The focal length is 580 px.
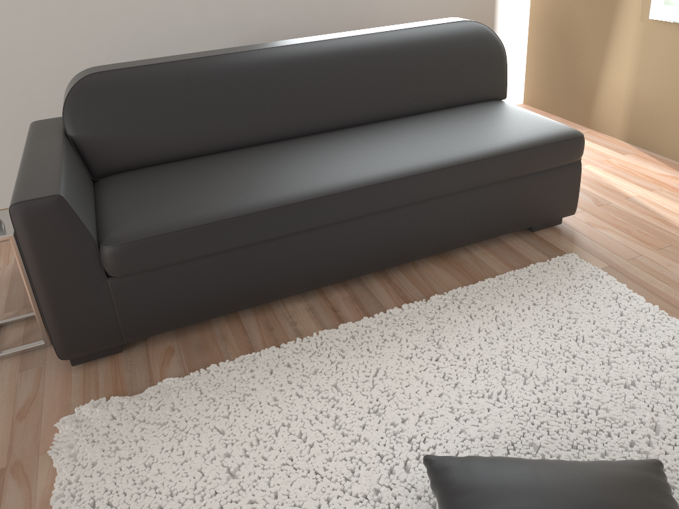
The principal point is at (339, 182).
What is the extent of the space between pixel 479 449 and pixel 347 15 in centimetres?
271

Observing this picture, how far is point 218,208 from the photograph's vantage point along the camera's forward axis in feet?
6.59

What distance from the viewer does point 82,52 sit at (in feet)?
10.2

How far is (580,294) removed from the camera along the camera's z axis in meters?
2.16

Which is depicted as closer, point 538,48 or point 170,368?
point 170,368

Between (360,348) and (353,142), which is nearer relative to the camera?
(360,348)

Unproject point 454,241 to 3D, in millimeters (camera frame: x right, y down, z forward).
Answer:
(481, 248, 2441)

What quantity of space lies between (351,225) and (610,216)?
134cm

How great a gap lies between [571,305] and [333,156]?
1.06 m

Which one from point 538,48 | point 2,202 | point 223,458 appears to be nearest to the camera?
point 223,458

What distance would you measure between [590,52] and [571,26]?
231 mm

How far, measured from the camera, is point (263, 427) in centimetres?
168

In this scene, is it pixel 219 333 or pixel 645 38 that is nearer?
pixel 219 333

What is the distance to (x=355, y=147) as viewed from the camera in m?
2.44

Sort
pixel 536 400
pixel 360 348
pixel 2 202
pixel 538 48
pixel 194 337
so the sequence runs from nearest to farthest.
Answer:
pixel 536 400
pixel 360 348
pixel 194 337
pixel 2 202
pixel 538 48

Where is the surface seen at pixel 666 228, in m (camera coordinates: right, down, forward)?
(1.47, 0.21, 2.62)

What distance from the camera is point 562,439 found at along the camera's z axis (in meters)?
1.58

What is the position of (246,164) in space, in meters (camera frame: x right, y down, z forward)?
(-0.37, -0.07, 2.35)

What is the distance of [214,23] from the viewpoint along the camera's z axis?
3.32 m

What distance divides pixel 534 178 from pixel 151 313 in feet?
5.32

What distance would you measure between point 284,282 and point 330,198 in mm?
372

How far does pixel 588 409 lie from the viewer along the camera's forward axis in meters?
1.67

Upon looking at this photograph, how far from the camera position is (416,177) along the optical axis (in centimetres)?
221
